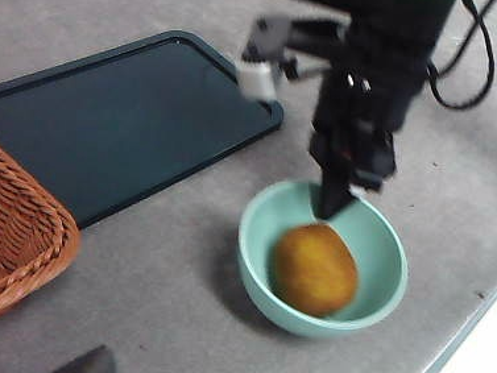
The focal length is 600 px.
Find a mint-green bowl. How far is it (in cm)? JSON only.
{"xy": [281, 208], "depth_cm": 44.4}
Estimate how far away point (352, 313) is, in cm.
43.3
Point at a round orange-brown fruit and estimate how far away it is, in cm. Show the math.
Pixel: (317, 277)
Opposite edges: (275, 273), (356, 267)
Span in pixels = √((356 - 275)² + (273 - 267)²) = 81 px
Real span ≈ 6.0 cm
Depth = focal length · real span / span in pixels = 600 · 6.0 / 81 = 44.4 cm
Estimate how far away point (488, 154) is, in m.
0.665
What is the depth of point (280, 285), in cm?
42.4
